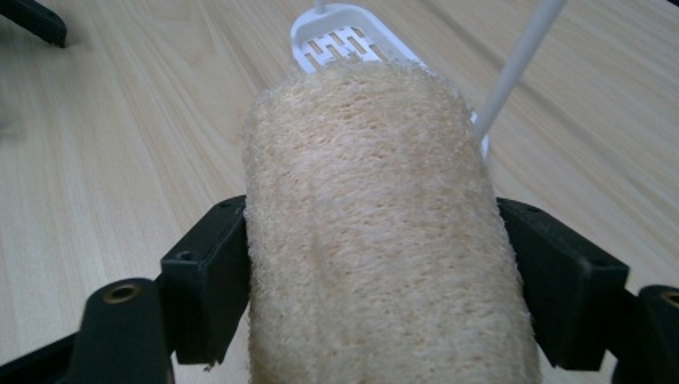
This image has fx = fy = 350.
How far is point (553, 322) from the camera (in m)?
0.071
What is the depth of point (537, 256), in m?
0.076
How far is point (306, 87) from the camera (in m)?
0.079
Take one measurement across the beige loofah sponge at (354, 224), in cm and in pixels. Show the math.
True size ~ 5.8 cm
Edge pixels: (247, 227), (502, 220)
Size in the image = sqrt((502 - 247)**2 + (227 - 220)**2) = 255 px
